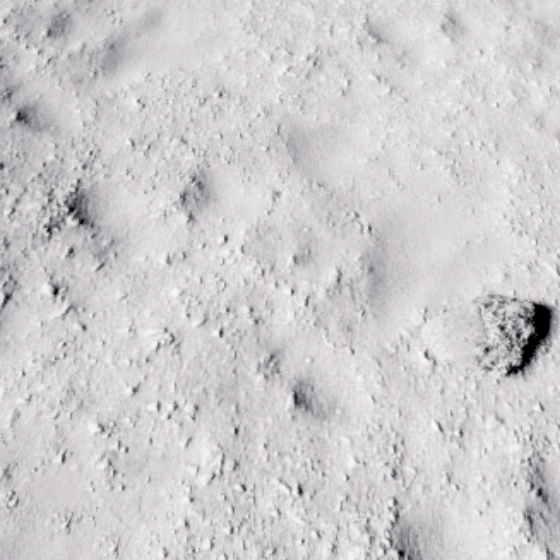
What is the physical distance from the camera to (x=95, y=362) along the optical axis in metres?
4.95

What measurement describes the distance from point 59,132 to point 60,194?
0.82 meters

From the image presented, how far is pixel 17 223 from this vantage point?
18.3 ft

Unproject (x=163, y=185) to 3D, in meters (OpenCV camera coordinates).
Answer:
(-1.13, -0.99, 5.80)

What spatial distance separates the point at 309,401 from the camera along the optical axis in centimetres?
475

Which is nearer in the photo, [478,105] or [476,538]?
[476,538]

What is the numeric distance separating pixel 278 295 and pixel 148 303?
1.13 meters

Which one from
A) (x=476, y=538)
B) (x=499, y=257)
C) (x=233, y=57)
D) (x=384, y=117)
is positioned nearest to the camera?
(x=476, y=538)

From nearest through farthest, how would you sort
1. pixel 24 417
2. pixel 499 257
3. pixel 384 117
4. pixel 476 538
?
pixel 476 538 → pixel 24 417 → pixel 499 257 → pixel 384 117

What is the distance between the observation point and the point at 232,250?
5.43 meters

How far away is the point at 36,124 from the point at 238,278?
9.31 ft

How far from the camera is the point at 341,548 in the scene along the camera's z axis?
13.9 ft

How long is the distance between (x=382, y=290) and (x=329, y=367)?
2.89 ft

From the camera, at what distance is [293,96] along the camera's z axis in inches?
248

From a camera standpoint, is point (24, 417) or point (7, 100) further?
point (7, 100)

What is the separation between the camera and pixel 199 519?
14.4 feet

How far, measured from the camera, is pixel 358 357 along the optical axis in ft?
16.1

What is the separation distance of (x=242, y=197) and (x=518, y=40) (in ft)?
14.3

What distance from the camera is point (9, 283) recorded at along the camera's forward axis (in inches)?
209

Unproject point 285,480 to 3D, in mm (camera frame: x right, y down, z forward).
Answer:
(92, 1489, 4474)

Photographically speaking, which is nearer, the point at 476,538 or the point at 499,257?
the point at 476,538

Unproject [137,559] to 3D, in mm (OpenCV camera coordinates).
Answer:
(-901, 1861, 4284)

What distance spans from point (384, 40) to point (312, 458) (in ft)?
16.7
